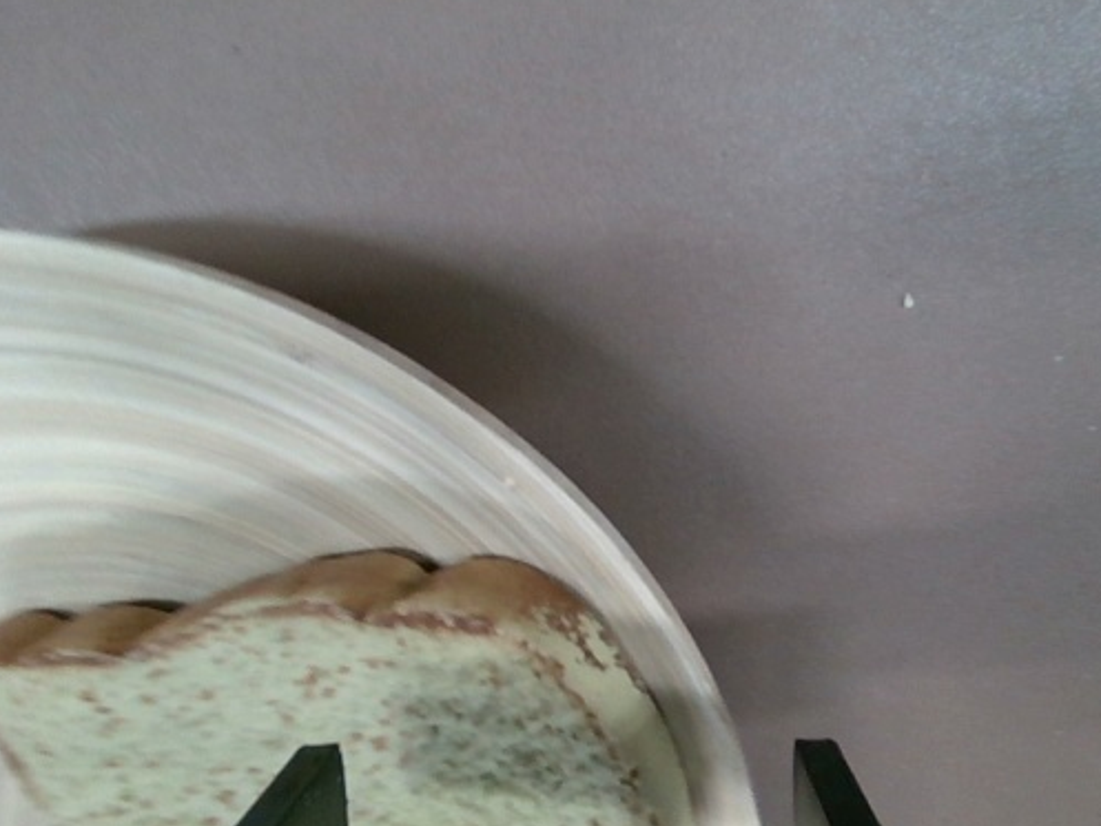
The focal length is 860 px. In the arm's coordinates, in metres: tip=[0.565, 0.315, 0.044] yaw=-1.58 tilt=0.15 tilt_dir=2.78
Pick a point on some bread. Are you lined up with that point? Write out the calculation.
Bread: pixel (519, 802)
Spot straight below the gripper: (572, 744)
Offset right in the picture: about -0.012 m
Offset up in the picture: about -0.017 m
Picture right, in the arm's axes = (cos(yaw), sin(yaw)) = (cos(-1.58), sin(-1.58)) = (-0.009, -1.000)
Picture up, in the arm's axes = (-sin(yaw), cos(yaw)) = (1.000, -0.009)
Move = offset right * picture right + offset up * picture up = -0.012 * (-0.009, -1.000) + (-0.017) * (1.000, -0.009) = (-0.017, 0.012) m
Goal = tip + move = (0.565, 0.315) + (-0.017, 0.012) = (0.548, 0.327) m
Distance to move = sqrt((-0.017)^2 + 0.012^2) = 0.021 m
Lined up (within 0.02 m)? 0.021 >= 0.02, so no
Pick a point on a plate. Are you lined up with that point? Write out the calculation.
Plate: pixel (140, 426)
Spot straight below the gripper: (572, 744)
Offset right in the picture: about -0.089 m
Offset up in the picture: about 0.061 m
Picture right, in the arm's axes = (cos(yaw), sin(yaw)) = (cos(-1.58), sin(-1.58)) = (-0.009, -1.000)
Picture up, in the arm's axes = (-sin(yaw), cos(yaw)) = (1.000, -0.009)
Move = offset right * picture right + offset up * picture up = -0.089 * (-0.009, -1.000) + 0.061 * (1.000, -0.009) = (0.062, 0.088) m
Goal = tip + move = (0.565, 0.315) + (0.062, 0.088) = (0.627, 0.403) m
Distance to move = sqrt(0.062^2 + 0.088^2) = 0.108 m
Lined up (within 0.02 m)? 0.108 >= 0.02, so no
